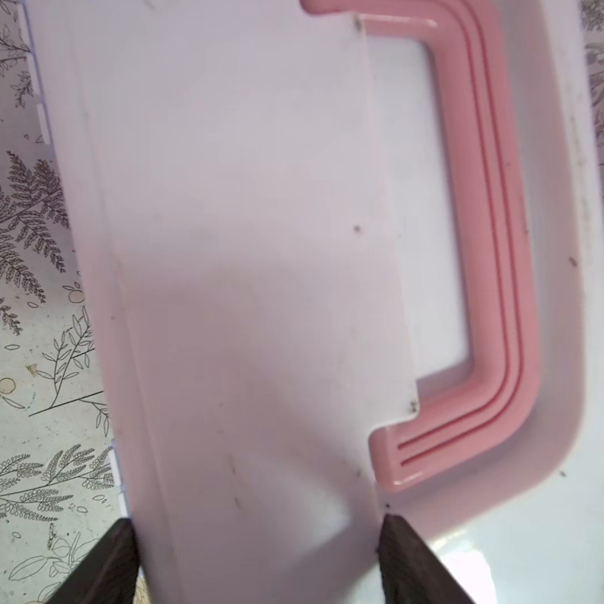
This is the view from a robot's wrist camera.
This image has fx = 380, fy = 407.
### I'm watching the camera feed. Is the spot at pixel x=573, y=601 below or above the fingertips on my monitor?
The spot at pixel x=573, y=601 appears below the fingertips in the picture.

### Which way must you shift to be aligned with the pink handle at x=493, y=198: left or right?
The pink handle at x=493, y=198? right.

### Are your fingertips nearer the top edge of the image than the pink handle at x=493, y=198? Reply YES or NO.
NO.

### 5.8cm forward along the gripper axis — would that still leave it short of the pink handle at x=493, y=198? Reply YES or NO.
NO

